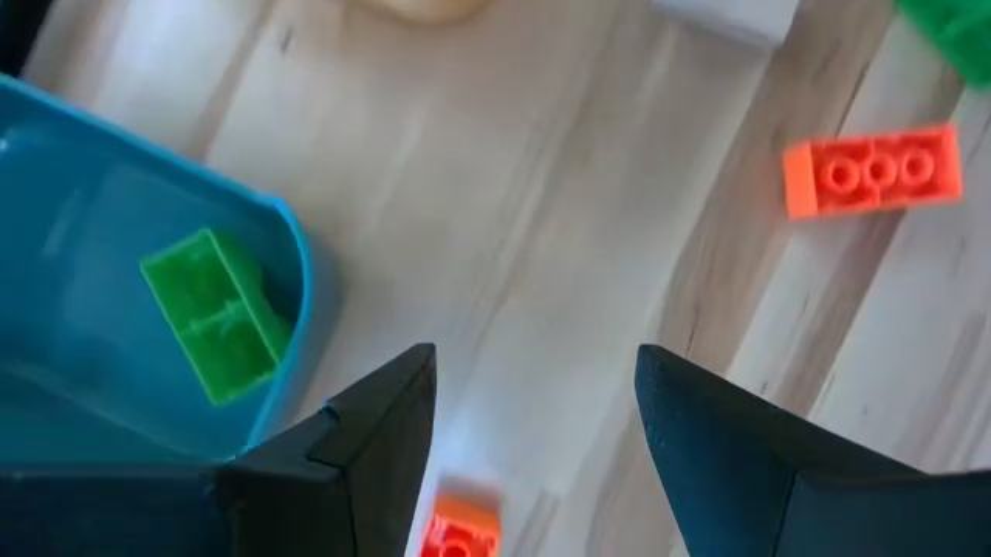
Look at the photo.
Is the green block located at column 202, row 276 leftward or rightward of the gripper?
left

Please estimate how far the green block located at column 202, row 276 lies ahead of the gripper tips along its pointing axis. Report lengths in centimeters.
Approx. 9.5 centimeters.

